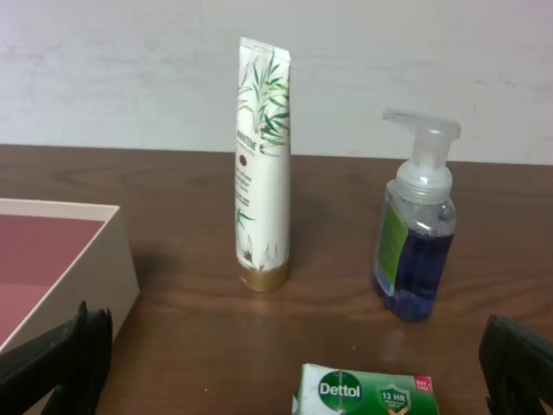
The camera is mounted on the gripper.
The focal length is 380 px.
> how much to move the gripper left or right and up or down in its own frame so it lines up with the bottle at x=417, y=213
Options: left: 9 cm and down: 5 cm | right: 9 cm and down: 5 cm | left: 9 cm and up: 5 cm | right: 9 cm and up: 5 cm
right: 9 cm and down: 5 cm
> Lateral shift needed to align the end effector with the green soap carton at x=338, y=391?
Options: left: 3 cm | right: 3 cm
right: 3 cm
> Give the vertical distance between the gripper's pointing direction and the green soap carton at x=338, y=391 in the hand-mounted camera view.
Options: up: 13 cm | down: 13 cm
down: 13 cm
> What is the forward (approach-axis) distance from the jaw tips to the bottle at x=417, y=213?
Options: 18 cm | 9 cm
18 cm
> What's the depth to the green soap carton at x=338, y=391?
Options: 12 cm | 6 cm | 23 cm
23 cm
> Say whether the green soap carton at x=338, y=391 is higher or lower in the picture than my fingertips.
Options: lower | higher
lower
